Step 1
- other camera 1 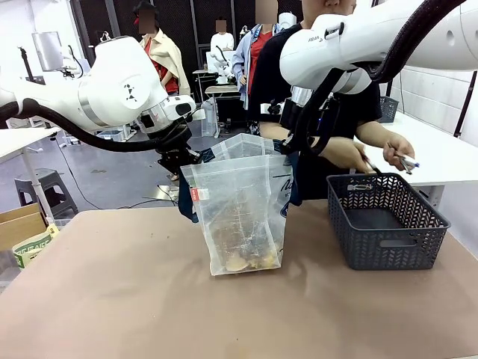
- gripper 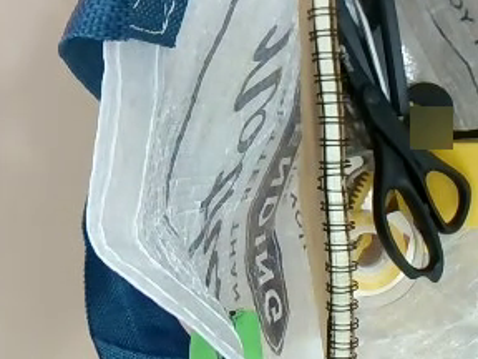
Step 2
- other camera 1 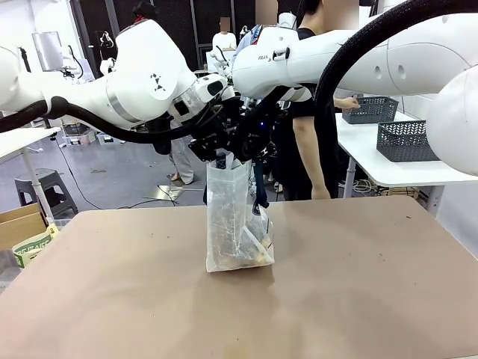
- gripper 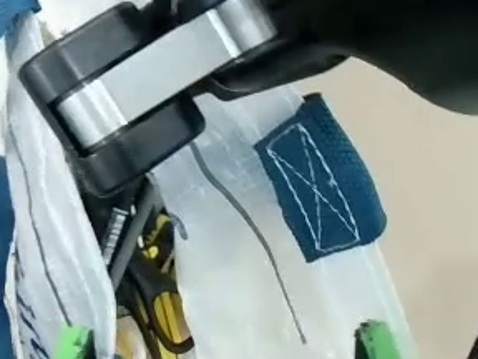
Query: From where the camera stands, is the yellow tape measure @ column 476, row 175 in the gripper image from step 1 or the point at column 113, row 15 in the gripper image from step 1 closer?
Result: the point at column 113, row 15 in the gripper image from step 1
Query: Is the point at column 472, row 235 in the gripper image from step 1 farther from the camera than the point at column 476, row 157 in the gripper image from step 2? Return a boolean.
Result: false
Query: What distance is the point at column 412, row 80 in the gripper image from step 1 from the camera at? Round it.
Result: 14 inches
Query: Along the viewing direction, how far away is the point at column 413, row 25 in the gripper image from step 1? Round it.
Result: 13 inches
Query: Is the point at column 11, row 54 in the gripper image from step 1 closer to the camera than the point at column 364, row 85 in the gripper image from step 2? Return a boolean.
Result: true
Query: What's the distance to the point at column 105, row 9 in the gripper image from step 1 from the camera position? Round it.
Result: 4 inches
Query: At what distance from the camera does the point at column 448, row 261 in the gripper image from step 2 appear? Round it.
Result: 19 inches
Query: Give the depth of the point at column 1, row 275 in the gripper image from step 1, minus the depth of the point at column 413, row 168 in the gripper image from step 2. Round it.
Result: -5 inches
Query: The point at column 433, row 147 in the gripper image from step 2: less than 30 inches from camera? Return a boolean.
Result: true
